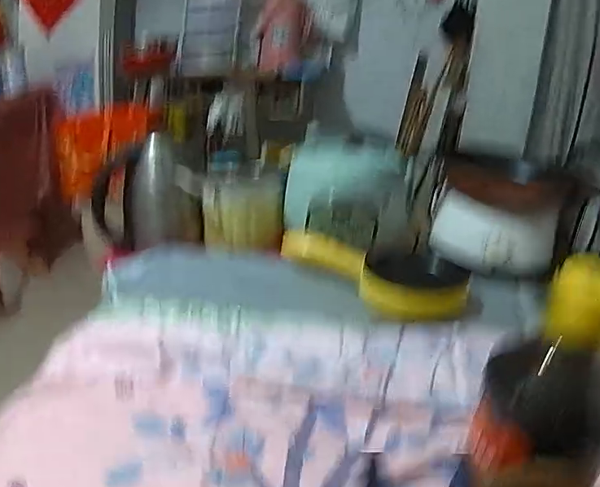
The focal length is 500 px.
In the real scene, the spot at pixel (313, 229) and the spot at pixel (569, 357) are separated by 0.636m, point to point.
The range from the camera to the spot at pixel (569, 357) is 0.190m.
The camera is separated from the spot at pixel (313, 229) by 0.815m.
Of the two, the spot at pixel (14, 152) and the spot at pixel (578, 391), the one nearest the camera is the spot at pixel (578, 391).
